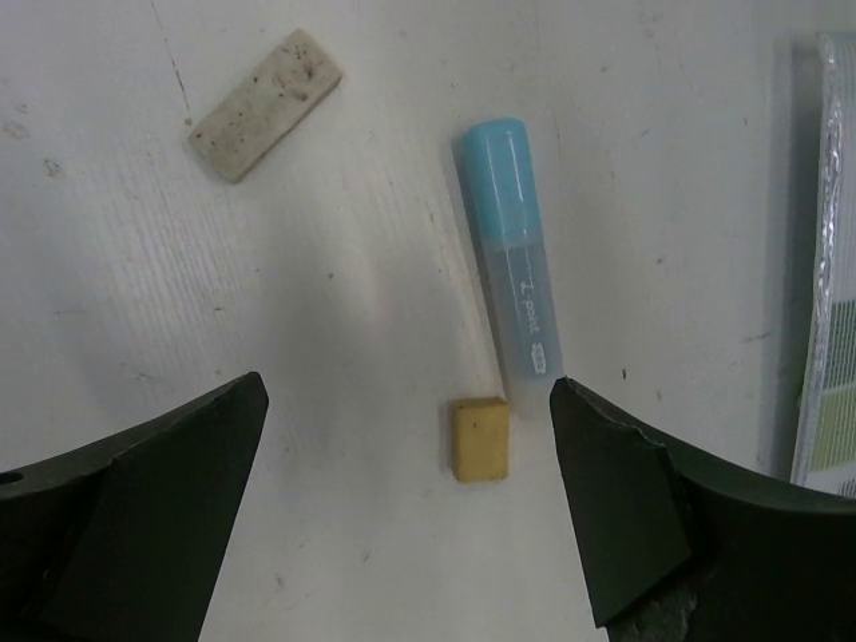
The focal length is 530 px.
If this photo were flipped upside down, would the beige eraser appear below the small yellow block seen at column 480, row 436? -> yes
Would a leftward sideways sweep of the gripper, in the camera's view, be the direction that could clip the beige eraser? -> yes
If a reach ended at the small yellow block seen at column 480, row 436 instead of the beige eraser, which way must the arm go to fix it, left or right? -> left
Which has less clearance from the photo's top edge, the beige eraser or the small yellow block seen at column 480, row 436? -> the beige eraser
